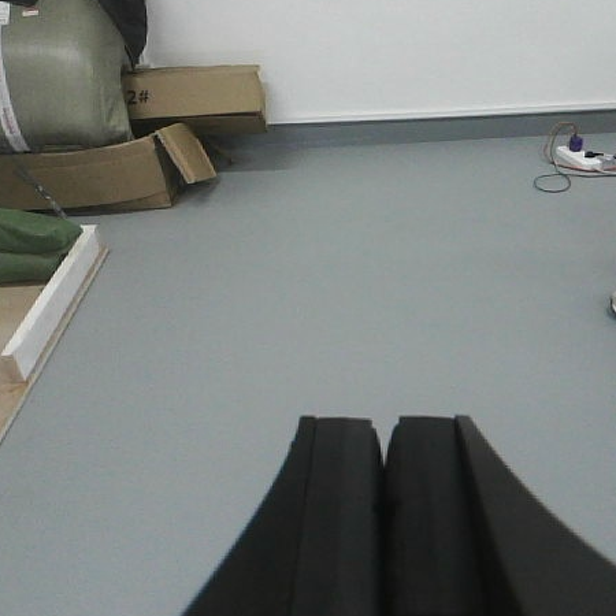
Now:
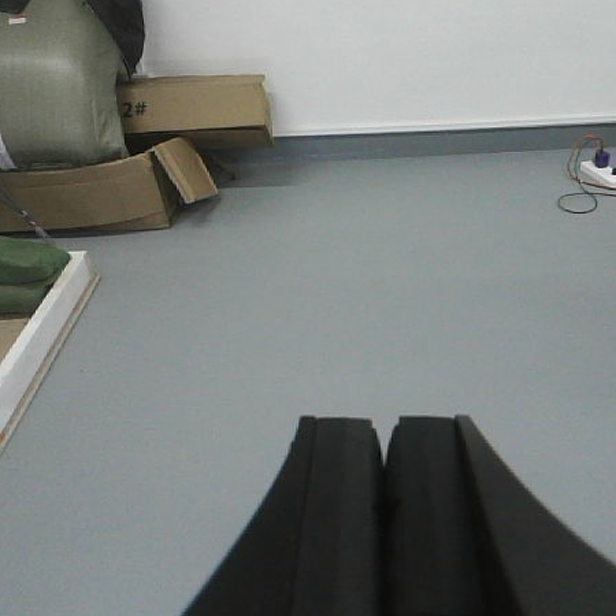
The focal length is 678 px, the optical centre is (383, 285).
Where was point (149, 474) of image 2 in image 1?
[161, 413]
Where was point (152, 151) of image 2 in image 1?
[155, 134]
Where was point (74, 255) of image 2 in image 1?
[85, 228]
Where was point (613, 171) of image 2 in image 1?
[586, 155]
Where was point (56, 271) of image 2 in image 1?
[70, 242]
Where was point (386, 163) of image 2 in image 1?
[375, 149]
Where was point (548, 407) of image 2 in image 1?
[517, 356]
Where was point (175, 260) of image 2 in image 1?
[178, 235]
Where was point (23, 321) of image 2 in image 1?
[40, 287]
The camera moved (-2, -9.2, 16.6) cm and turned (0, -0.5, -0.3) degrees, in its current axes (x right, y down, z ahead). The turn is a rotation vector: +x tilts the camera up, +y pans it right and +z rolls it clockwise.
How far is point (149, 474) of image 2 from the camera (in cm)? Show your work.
Match in image 1: (161, 413)
Lens distortion: small
Without the rotation = (161, 413) rotated by (0, 0.5, 0.3) degrees = (167, 411)
Parallax in y = 411 − 474 = -63 px
Pixels from centre = 411 − 285 = 126 px
Depth = (focal length × move down − pixels from centre × move ahead) ÷ parallax = (678 × (-9.2) − 126 × 16.6) ÷ (-63) = (-6237.6 − 2091.6) ÷ (-63) = -8329.2 ÷ (-63) = 132.2 cm
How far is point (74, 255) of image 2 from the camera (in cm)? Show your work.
Match in image 1: (85, 228)
Lens distortion: small
Without the rotation = (85, 228) rotated by (0, 0.5, 0.3) degrees = (92, 227)
Parallax in y = 227 − 255 = -28 px
Pixels from centre = 227 − 285 = -58 px
Depth = (focal length × move down − pixels from centre × move ahead) ÷ parallax = (678 × (-9.2) − (-58) × 16.6) ÷ (-28) = (-6237.6 − (-962.8)) ÷ (-28) = -5274.8 ÷ (-28) = 188.4 cm
